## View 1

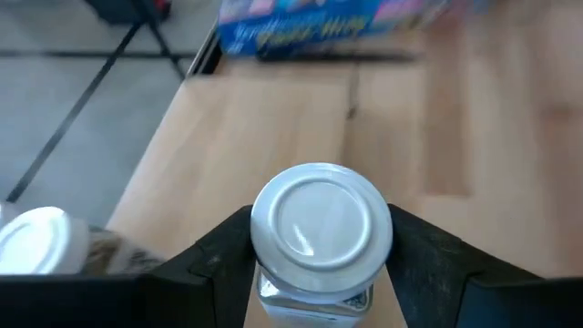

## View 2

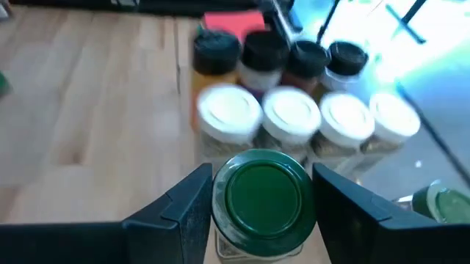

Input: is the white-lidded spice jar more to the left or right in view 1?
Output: left
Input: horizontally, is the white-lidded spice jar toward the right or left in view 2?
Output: right
